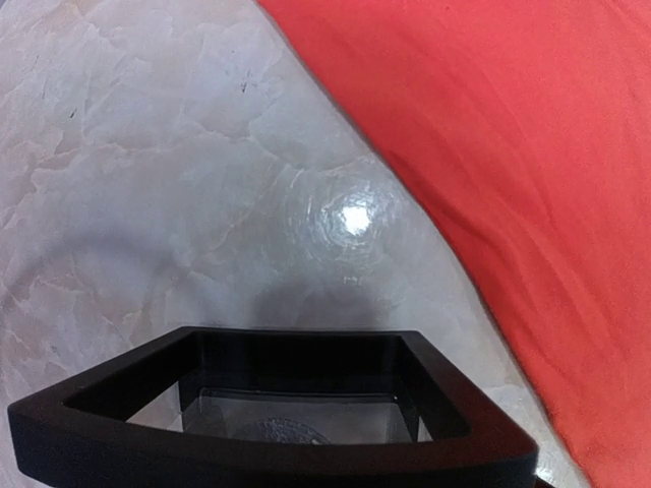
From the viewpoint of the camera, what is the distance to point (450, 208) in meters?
0.10

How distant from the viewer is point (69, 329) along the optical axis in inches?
4.16

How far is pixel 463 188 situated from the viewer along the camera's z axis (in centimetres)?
10.0

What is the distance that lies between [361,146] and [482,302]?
0.200 feet

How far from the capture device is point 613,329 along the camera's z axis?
97 millimetres

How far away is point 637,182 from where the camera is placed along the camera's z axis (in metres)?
0.10

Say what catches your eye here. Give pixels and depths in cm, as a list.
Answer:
- black frame case (265, 459): 3.8 cm

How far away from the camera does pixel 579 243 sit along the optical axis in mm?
100

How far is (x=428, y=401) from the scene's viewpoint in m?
0.07

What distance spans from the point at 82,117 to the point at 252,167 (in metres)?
0.08

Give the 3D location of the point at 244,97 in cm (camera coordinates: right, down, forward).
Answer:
(-2.7, -4.9, 11.2)

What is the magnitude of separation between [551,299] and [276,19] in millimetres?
135

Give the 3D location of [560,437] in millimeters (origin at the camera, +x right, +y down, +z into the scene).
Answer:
(82, 68, 95)

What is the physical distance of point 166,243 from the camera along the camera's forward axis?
10.8 centimetres

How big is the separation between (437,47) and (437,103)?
2.4 centimetres
